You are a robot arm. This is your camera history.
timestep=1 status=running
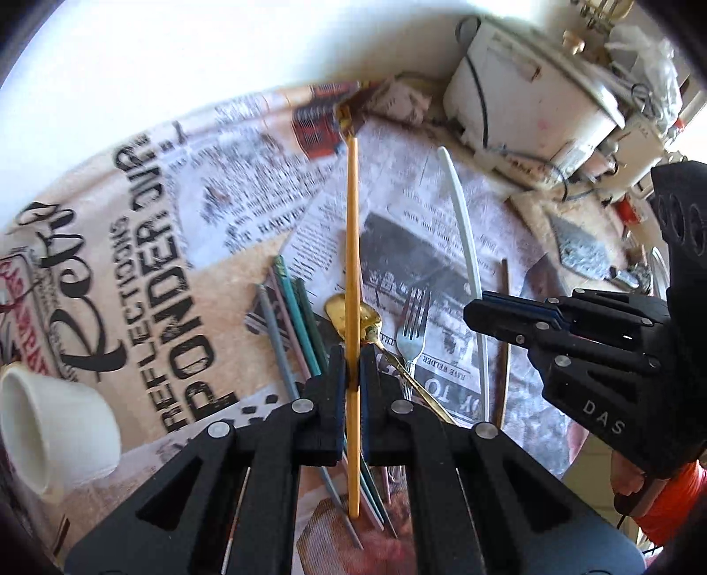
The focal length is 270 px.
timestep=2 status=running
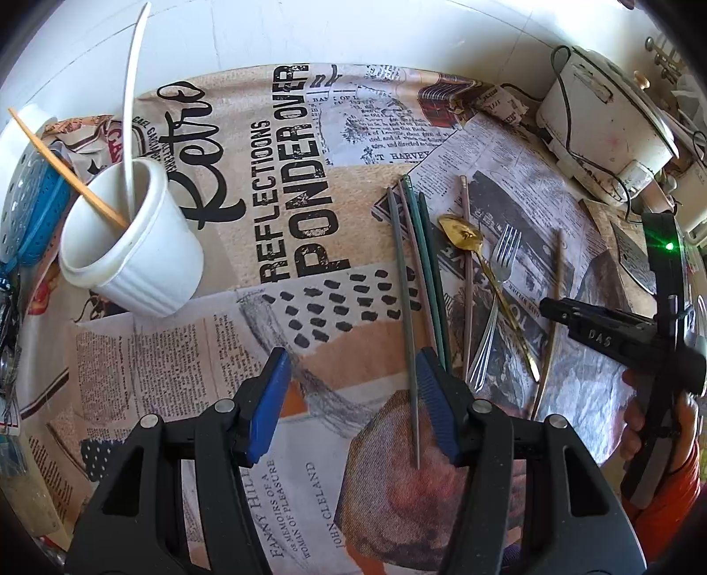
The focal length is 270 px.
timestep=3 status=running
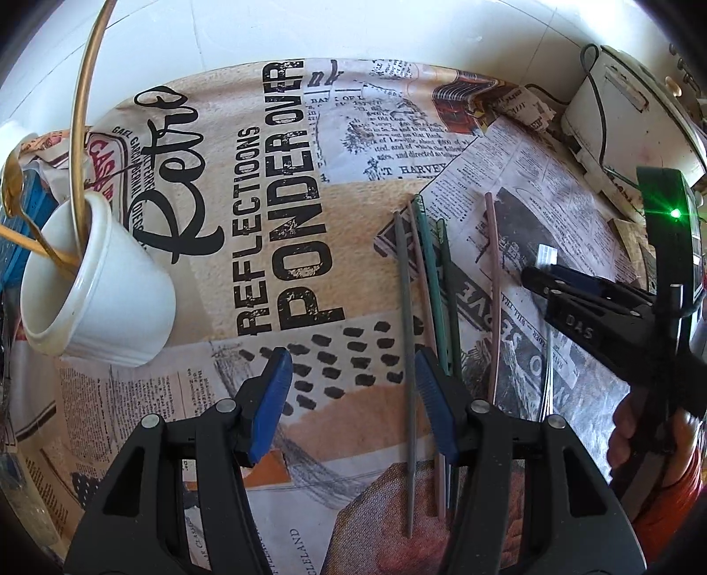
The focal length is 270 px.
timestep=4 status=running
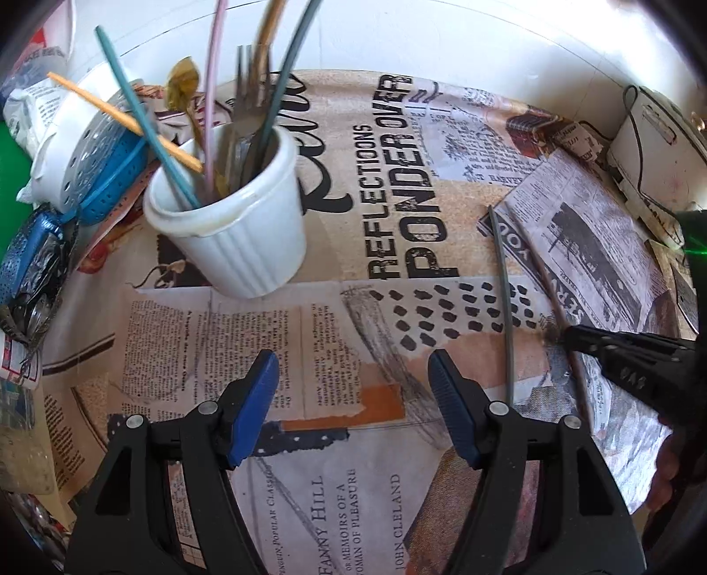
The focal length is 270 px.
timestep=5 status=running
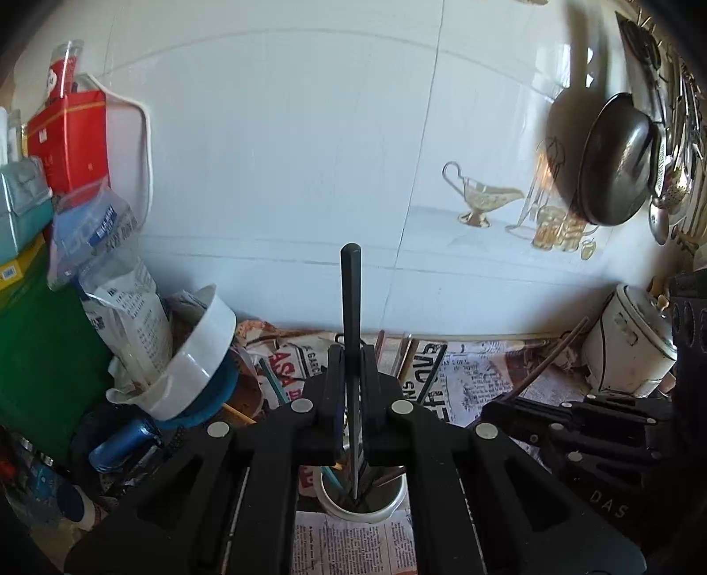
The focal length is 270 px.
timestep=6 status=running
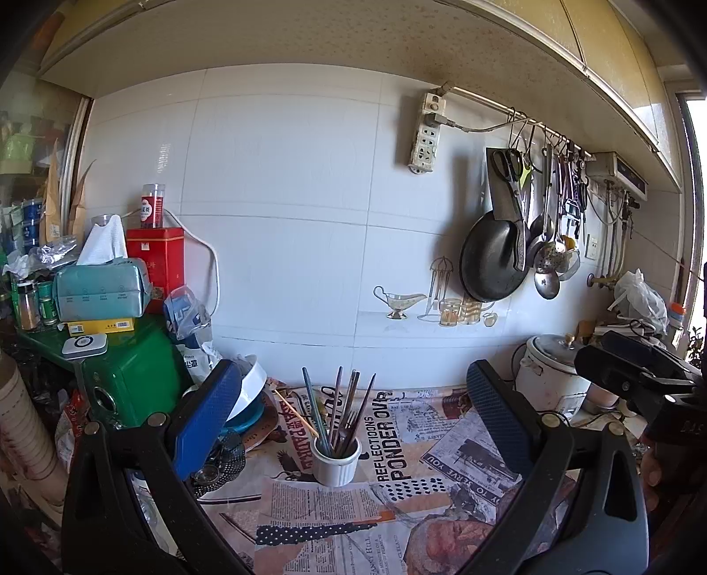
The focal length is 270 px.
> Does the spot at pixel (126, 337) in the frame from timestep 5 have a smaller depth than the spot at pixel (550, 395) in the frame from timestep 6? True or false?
True.
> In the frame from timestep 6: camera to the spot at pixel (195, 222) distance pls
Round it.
54 cm.
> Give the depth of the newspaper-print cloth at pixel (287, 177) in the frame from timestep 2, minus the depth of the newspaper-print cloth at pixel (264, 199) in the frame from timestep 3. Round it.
4 cm.
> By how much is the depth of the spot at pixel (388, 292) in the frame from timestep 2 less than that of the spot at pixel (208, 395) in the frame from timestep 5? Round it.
9 cm.
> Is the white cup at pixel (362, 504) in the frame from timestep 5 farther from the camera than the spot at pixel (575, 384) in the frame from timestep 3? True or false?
True.
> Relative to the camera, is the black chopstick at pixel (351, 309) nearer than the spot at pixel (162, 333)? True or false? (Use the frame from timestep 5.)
True.
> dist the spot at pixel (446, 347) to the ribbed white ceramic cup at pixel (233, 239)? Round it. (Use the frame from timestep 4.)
15 cm.
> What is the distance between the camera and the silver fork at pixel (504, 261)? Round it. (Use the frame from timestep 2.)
23 cm.
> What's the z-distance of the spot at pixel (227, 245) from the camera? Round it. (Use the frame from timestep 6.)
57 cm.
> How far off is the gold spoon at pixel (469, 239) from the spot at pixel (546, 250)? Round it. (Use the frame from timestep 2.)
12 cm.
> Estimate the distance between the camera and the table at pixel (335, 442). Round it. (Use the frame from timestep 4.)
15 cm.
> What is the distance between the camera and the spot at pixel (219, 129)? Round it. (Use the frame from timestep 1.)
23 cm.
